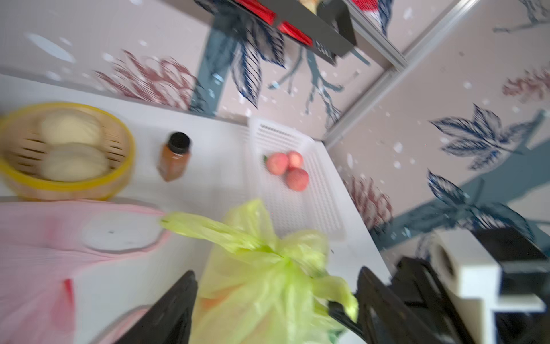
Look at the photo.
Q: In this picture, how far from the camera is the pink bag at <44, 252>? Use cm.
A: ~27 cm
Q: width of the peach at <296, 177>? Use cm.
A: ~7 cm
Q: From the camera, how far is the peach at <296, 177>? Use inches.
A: ~23 in
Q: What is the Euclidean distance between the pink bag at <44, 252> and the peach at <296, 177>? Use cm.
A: ~51 cm
